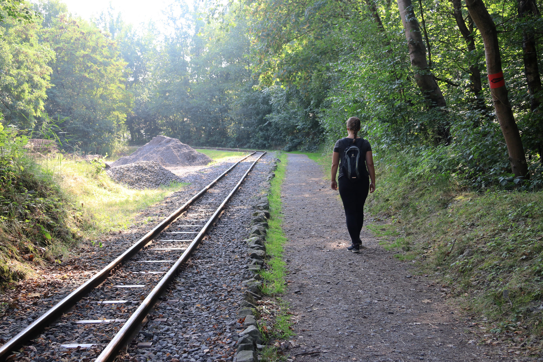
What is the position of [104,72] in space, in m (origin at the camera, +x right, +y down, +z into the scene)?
(-17.92, -11.57, 36.94)

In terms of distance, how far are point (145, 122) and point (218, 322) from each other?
54.8m

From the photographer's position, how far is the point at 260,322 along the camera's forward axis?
145 inches

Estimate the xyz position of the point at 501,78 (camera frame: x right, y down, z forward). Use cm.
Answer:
(345, -153, 517)

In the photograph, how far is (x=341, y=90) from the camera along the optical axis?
14.4 metres

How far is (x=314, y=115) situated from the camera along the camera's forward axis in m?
29.6

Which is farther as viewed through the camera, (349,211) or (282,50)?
(282,50)

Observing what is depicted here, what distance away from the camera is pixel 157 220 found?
26.3 feet

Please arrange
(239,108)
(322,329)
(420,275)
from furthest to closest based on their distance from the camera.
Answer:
(239,108), (420,275), (322,329)

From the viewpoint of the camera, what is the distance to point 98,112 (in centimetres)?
3706

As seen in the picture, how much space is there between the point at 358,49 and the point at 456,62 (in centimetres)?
397

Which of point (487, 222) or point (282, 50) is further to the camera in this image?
point (282, 50)

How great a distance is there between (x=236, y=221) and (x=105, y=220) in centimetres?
296

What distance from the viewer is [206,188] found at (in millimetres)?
11641

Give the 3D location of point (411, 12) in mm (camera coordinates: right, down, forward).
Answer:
(3324, -4011, 8211)

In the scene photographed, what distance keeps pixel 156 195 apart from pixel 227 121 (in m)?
35.2

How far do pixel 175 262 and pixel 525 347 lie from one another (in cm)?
436

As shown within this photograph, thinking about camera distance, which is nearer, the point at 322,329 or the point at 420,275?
the point at 322,329

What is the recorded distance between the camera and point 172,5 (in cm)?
5797

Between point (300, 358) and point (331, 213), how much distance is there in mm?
5835

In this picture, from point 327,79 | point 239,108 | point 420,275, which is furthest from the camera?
point 239,108

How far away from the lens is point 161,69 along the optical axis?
172ft

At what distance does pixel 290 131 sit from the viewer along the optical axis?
35.4 metres
